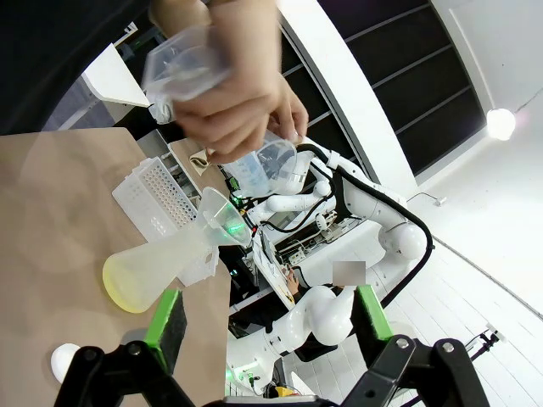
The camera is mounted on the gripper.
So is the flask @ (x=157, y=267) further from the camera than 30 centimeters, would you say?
yes
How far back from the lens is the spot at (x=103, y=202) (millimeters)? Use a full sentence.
The camera sees the spot at (x=103, y=202) at a depth of 538 millimeters.
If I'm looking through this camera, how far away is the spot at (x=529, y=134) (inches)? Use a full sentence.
In camera coordinates, the spot at (x=529, y=134) has a depth of 146.4 inches.
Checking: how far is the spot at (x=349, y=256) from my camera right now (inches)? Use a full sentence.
In this image, the depth of the spot at (x=349, y=256) is roughly 177.0 inches.
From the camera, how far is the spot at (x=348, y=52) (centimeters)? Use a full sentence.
From where the picture was taken, the spot at (x=348, y=52) is about 391.1 centimeters away.
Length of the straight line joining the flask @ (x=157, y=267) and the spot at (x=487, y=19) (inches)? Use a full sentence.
The distance of the flask @ (x=157, y=267) from the spot at (x=487, y=19) is about 213.7 inches.
